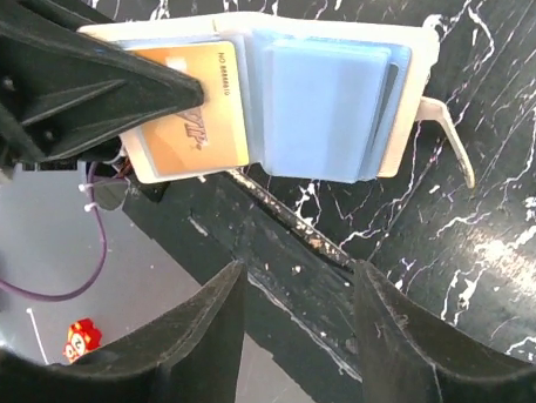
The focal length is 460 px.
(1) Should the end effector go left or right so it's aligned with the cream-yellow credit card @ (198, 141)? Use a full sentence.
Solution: Horizontally, the cream-yellow credit card @ (198, 141) is offset from the gripper to the left.
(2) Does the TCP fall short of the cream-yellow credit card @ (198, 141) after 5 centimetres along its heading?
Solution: Yep
